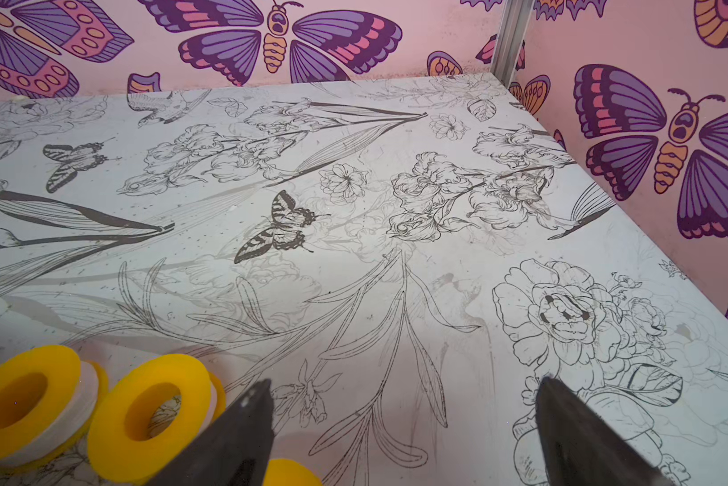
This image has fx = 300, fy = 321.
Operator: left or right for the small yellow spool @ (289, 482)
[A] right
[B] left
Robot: B
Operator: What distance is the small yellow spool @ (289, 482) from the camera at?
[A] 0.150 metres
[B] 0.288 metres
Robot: A
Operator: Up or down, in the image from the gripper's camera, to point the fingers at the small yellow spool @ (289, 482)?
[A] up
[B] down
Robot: B
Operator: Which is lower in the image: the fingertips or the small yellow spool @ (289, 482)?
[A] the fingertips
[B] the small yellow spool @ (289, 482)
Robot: B
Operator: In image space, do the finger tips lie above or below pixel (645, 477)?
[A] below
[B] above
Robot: B
